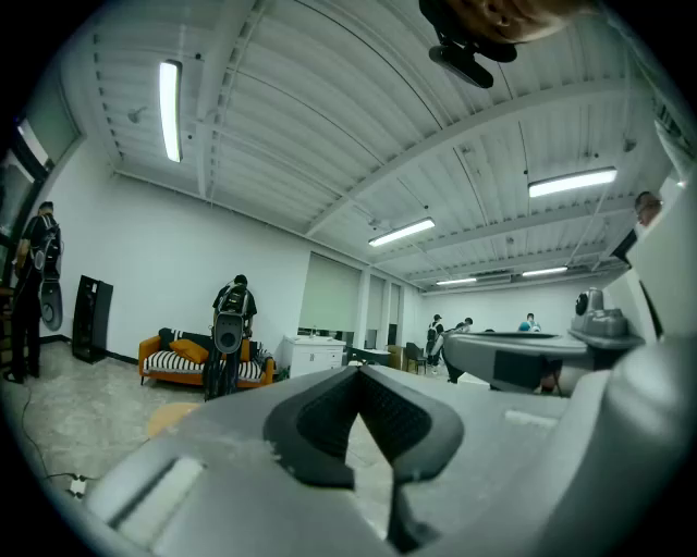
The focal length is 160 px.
Looking through the camera, point (317, 162) is about 159 centimetres away.
Looking through the camera, point (425, 232) is about 269 centimetres away.
Looking through the camera, point (268, 355) is about 197 centimetres away.
